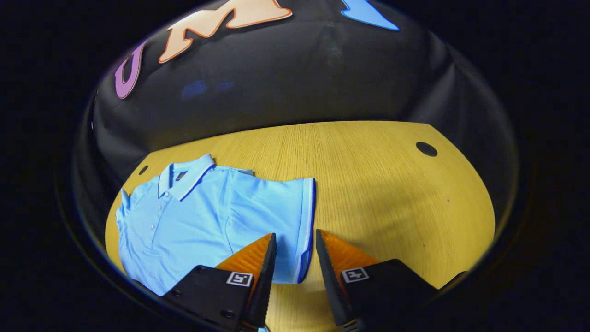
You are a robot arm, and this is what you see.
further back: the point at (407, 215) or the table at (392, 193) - the table at (392, 193)
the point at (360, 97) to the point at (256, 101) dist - 266 millimeters
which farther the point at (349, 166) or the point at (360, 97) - the point at (360, 97)
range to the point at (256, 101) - 319 millimeters
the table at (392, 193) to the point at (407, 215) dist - 46 millimeters
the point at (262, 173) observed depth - 242 millimeters
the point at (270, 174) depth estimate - 239 millimeters
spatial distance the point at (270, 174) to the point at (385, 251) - 210 millimeters
